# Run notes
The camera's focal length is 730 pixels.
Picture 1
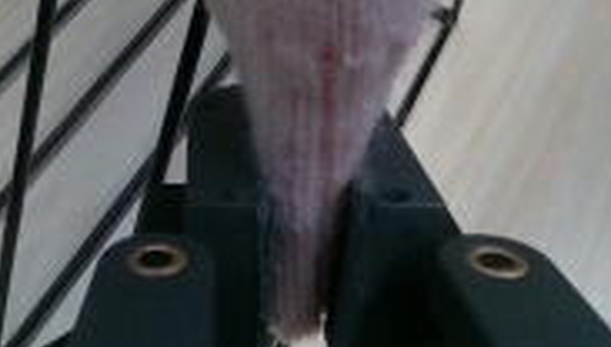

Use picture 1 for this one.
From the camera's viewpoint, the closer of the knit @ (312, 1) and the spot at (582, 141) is the knit @ (312, 1).
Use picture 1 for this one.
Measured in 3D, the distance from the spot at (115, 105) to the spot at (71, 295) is 68 millimeters.
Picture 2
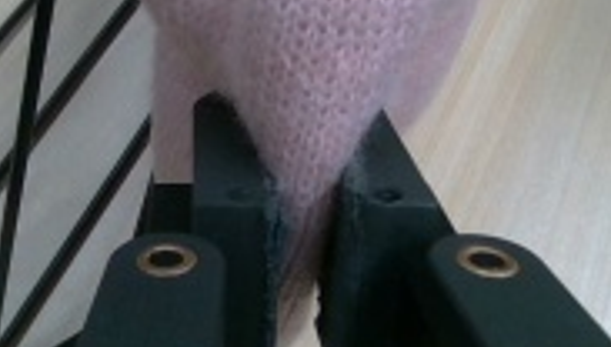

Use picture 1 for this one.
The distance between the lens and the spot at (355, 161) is 83 millimeters.
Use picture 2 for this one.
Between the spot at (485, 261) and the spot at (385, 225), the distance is 11 millimeters.
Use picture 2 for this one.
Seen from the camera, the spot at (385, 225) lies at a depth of 82 millimeters.
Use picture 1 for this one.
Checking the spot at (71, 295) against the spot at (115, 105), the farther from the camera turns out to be the spot at (115, 105).
